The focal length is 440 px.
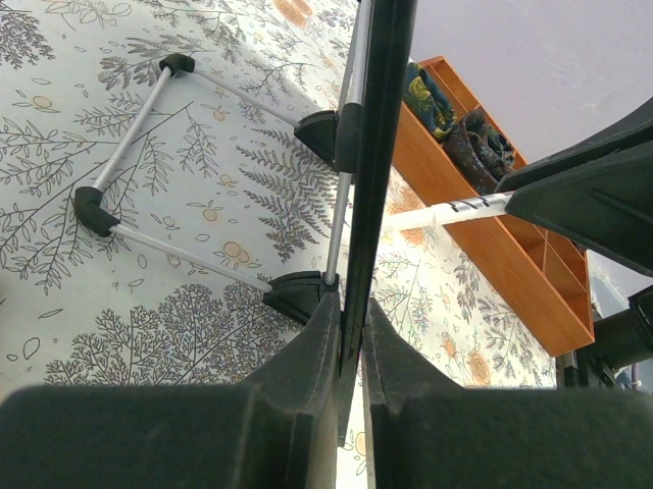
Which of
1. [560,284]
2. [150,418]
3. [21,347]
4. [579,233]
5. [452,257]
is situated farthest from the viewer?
[560,284]

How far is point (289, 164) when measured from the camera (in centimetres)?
34.4

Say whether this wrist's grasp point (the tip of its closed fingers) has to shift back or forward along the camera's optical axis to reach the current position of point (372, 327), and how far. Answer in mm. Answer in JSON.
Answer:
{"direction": "back", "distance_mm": 41}

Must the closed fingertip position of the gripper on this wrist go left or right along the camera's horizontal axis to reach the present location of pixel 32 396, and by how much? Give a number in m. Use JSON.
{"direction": "left", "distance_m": 0.033}

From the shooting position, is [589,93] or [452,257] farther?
[589,93]

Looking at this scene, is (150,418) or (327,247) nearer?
(150,418)

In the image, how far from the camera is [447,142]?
441 millimetres

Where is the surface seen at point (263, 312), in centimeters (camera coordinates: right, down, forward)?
(-3.5, 3.9, 25.4)

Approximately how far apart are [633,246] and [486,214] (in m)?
0.072

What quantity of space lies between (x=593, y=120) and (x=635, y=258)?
59.6 cm

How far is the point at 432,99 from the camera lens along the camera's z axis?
0.427 m

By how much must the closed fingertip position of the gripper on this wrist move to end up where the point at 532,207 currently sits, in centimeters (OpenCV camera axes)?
(8.8, -3.8, 5.2)

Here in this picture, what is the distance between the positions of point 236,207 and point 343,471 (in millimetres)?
168

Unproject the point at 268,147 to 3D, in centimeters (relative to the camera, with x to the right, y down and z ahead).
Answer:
(-4.3, -7.4, 34.0)

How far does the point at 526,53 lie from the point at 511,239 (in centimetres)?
40.9

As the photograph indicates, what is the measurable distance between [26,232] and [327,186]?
8.39 inches

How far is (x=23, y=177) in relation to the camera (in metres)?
0.209

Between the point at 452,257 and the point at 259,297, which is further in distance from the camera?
the point at 452,257

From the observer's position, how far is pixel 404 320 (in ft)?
1.094

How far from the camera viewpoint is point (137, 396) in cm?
3.4

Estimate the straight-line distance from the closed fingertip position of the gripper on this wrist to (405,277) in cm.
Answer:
22.3

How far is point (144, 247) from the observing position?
22.9cm

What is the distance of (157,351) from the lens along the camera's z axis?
0.205m

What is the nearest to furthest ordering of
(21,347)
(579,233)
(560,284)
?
(21,347) < (579,233) < (560,284)

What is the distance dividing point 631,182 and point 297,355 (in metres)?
0.180

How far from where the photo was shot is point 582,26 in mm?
629

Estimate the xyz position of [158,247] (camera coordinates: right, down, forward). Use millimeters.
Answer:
(-86, 1, 232)
